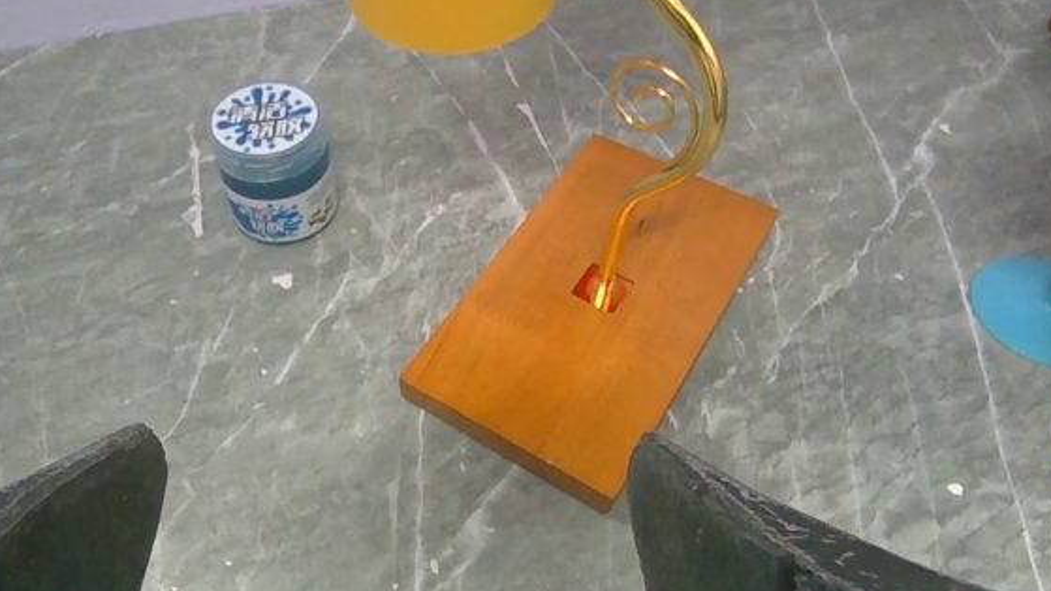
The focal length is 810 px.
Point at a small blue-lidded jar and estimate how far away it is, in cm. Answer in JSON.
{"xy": [271, 138], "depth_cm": 43.5}
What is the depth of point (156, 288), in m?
0.468
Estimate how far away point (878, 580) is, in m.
0.081
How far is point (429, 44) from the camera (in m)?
0.310
